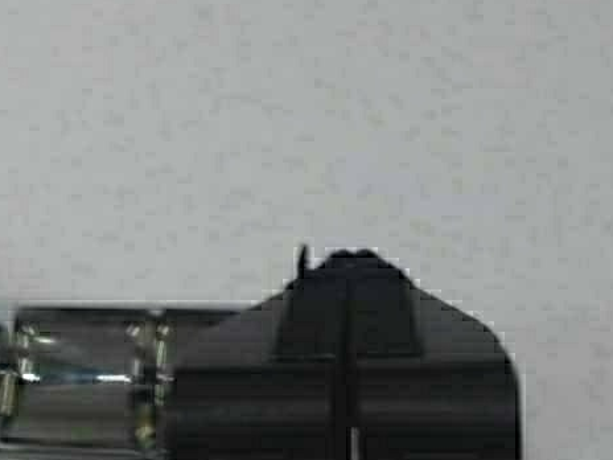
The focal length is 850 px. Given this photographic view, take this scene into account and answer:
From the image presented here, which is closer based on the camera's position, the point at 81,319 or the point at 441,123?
the point at 81,319

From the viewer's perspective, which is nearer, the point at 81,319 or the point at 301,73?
the point at 81,319

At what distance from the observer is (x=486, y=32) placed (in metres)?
0.45

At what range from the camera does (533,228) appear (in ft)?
1.34

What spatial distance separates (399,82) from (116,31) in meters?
0.16

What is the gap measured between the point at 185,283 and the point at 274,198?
6.0 cm

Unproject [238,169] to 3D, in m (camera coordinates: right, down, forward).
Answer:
(-0.035, -0.031, 0.438)

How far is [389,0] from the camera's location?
463 millimetres

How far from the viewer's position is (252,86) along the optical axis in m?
0.45

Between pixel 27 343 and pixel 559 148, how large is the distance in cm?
29.3

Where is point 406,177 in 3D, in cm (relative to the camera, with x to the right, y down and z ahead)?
(5.0, -2.6, 42.5)

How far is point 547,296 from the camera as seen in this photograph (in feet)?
1.30

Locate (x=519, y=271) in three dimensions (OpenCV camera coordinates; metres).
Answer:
(0.102, 0.020, 0.402)

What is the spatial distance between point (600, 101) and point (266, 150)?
175 mm

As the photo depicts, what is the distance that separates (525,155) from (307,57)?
12.8 cm

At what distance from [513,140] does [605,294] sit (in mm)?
91

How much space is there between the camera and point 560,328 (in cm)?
39.0

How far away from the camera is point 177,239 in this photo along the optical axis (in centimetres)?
42.8

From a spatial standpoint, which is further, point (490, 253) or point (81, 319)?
point (490, 253)

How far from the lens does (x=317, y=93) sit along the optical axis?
448 mm

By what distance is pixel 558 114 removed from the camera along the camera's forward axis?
428 millimetres
